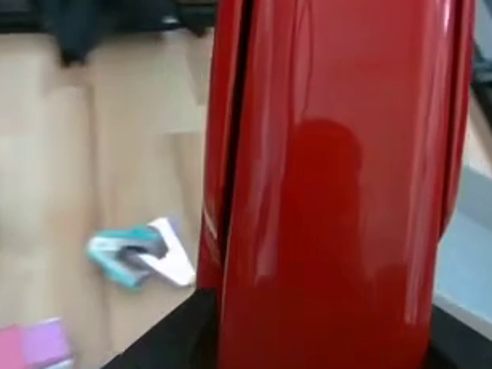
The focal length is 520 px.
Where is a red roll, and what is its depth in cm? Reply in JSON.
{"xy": [331, 203], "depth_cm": 7.1}
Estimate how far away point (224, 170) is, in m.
0.08
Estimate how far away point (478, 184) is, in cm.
42.8
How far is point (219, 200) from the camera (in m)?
0.08
